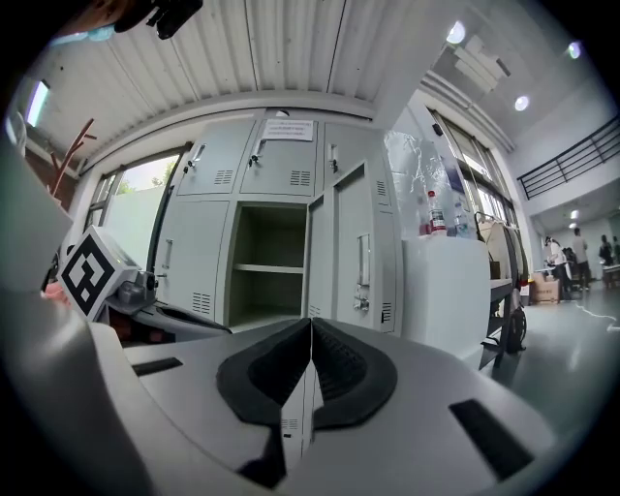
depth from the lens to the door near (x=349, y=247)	29.1 cm
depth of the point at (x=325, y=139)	53.8 cm
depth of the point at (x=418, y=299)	40.7 cm
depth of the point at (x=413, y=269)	44.9 cm
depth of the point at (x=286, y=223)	71.1 cm
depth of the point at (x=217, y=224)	43.7 cm
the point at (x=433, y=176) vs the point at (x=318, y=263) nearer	the point at (x=318, y=263)
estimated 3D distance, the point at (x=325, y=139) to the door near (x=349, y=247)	51.8 cm
